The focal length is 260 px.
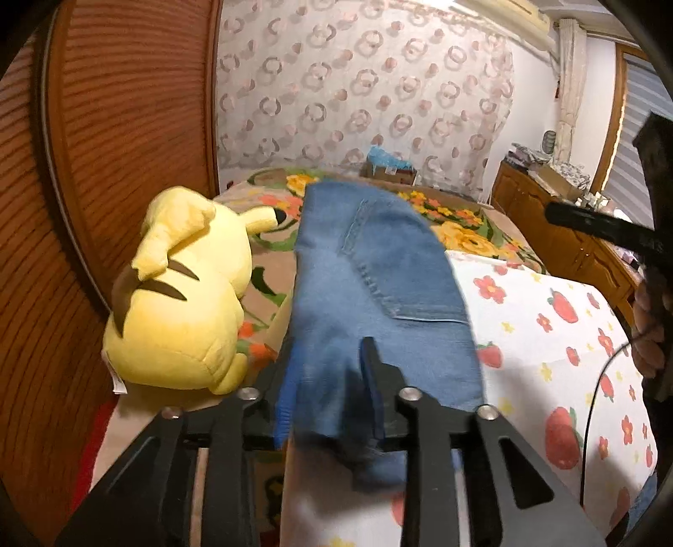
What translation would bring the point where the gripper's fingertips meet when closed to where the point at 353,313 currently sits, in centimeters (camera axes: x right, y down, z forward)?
(1.6, -1.4, 4.4)

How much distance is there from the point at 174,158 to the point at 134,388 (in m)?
0.617

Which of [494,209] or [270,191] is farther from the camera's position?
[494,209]

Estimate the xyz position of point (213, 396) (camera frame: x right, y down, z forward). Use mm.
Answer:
(-189, 185, 367)

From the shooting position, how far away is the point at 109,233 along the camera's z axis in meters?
0.386

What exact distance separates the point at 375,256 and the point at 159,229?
0.325 metres

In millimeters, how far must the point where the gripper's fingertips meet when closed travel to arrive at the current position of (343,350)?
24

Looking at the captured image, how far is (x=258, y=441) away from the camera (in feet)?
0.212

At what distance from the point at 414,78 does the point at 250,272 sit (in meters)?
1.787

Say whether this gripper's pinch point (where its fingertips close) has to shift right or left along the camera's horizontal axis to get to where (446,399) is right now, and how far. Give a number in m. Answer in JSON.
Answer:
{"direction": "right", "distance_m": 0.074}

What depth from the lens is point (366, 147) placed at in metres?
1.693

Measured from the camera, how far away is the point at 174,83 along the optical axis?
466 mm

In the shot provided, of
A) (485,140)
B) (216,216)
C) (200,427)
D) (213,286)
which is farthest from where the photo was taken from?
(485,140)

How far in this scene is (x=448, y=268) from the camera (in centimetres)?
22.1

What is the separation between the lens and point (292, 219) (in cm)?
84.1

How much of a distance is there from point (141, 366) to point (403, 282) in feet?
1.067

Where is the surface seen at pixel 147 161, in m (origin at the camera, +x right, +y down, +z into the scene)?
(-0.450, -0.298, 0.473)

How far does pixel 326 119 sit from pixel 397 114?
0.507 metres

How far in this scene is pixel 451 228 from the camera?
3.292ft

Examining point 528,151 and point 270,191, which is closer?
point 270,191

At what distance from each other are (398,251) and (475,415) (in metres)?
0.174

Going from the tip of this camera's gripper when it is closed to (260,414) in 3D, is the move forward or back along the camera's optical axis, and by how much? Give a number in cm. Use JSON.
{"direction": "back", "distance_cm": 5.7}

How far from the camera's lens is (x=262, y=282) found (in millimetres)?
558

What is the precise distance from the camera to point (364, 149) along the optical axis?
5.578ft

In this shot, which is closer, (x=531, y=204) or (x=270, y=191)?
(x=270, y=191)

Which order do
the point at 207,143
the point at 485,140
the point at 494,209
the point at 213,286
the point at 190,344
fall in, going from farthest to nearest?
the point at 485,140, the point at 494,209, the point at 207,143, the point at 213,286, the point at 190,344

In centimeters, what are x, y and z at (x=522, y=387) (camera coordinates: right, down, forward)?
(19.6, 10.6, 19.5)
